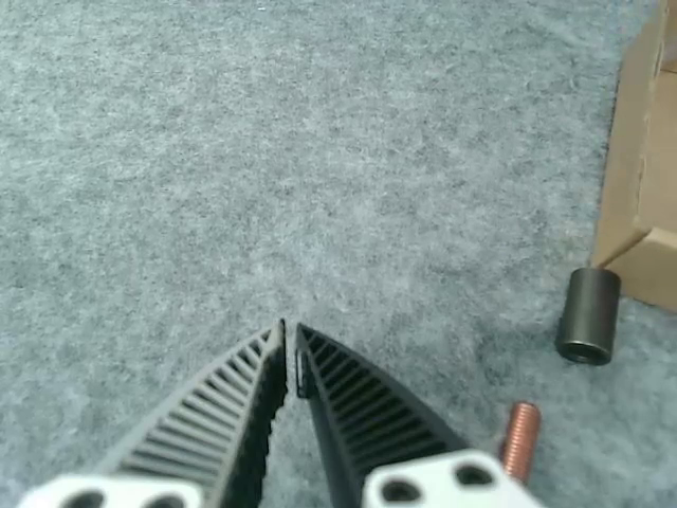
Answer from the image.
> Tell me how far it is between the sleeve at column 589, row 314 and point column 520, row 439.
0.053 m
> Is the loose bolt at column 520, row 440 nearer to the point the photo was taken from than point column 180, row 414?
No
> How far back from the lens is the sleeve at column 589, row 314?
0.177 m
> What's the spatial distance between the loose bolt at column 520, row 440 and point column 180, row 414?
0.118 m
